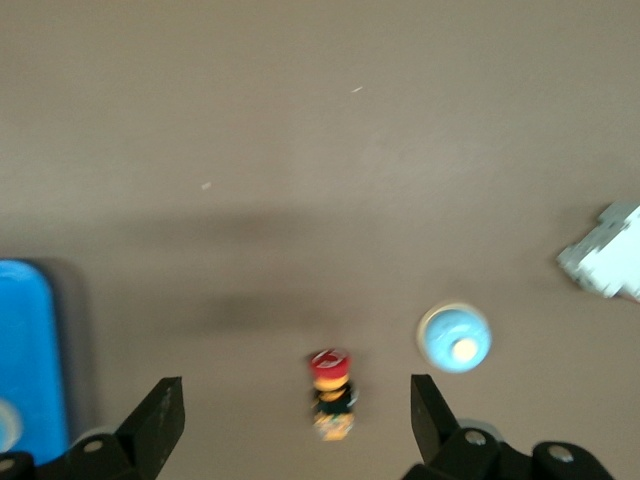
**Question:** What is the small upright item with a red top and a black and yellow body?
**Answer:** A small toy figure

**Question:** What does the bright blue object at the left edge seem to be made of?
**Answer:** Plastic

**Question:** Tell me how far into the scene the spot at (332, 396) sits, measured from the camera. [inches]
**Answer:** About 14.3 in.

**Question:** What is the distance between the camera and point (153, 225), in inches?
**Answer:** Looks like 14.8 in.

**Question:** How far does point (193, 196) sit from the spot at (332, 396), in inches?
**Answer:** Just about 9.1 in.

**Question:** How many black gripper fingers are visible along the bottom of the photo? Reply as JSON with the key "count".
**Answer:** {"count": 2}

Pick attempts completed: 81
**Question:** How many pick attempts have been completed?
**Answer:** 81 pick attempts have been completed.

